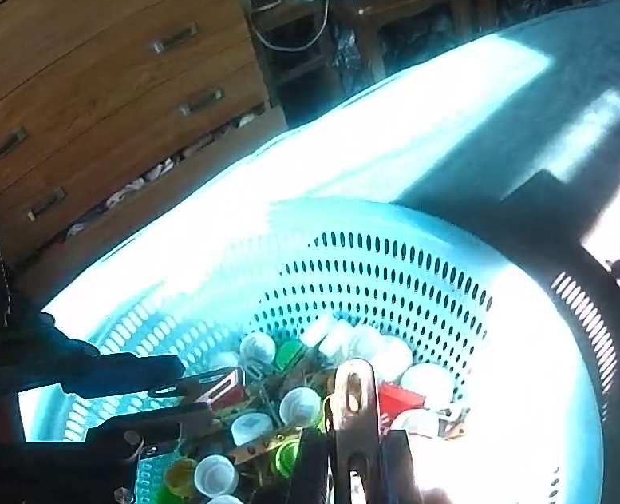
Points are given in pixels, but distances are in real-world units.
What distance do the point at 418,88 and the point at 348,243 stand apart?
0.364 m

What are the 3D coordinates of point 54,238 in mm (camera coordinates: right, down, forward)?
(-624, -50, 1091)

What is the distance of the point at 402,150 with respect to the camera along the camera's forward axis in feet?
1.811

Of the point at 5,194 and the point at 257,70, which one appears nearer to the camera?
the point at 5,194

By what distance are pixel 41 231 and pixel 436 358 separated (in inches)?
41.11

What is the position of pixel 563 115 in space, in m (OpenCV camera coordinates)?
(0.311, -0.181, 0.544)

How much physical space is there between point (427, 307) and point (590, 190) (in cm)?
26.6

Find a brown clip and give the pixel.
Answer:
(355, 441)

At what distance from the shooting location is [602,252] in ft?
1.331

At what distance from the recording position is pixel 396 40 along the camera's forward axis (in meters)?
1.242

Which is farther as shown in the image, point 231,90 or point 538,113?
point 231,90

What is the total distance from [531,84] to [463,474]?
53.1 centimetres

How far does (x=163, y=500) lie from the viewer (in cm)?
31.7

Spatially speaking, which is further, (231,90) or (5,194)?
(231,90)

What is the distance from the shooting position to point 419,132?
568 mm

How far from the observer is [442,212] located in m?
0.477

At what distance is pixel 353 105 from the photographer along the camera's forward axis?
633 millimetres

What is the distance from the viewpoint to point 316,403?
329 millimetres
